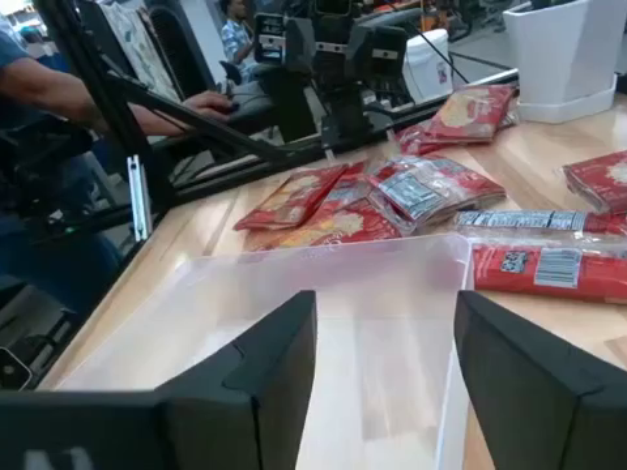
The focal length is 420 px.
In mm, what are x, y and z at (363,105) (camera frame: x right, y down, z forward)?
(86, -221, 717)

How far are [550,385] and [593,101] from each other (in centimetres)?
59.3

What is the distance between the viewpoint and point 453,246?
28.5cm

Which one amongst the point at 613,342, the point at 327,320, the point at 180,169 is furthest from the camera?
the point at 180,169

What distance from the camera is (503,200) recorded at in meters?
0.421

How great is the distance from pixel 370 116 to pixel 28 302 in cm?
329.7

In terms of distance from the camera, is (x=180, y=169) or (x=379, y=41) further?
(x=180, y=169)

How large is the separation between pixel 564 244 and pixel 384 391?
174 millimetres

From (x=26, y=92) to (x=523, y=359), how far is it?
0.896 meters

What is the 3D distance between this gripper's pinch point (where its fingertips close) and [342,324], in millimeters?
241

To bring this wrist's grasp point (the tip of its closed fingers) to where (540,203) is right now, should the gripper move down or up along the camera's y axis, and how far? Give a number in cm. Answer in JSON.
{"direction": "up", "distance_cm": 5.0}

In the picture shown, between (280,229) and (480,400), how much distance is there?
464 millimetres

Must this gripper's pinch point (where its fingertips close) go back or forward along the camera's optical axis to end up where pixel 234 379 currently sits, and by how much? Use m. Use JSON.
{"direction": "back", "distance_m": 0.044}

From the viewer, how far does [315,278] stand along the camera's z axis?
0.361 metres

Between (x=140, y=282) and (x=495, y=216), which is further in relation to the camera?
(x=140, y=282)

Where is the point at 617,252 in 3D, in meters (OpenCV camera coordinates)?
(0.211, 0.012, 0.278)

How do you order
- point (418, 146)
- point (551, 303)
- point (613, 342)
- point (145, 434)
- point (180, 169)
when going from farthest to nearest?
1. point (180, 169)
2. point (418, 146)
3. point (551, 303)
4. point (613, 342)
5. point (145, 434)

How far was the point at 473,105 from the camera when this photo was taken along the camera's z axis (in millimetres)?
612

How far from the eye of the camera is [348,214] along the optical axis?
479 mm

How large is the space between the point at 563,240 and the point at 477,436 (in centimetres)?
17.2

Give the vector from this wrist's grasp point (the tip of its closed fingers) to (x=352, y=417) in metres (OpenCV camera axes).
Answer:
(0.006, 0.096, 0.157)

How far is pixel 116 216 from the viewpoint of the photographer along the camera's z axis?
31.76 inches

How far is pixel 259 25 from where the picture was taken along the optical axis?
20.80 inches

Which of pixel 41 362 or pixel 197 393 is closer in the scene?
pixel 197 393

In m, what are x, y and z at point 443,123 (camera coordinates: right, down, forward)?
(0.189, -0.162, 0.603)

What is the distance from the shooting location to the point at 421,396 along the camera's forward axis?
26.0 centimetres

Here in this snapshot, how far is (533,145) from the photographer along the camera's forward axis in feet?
1.662
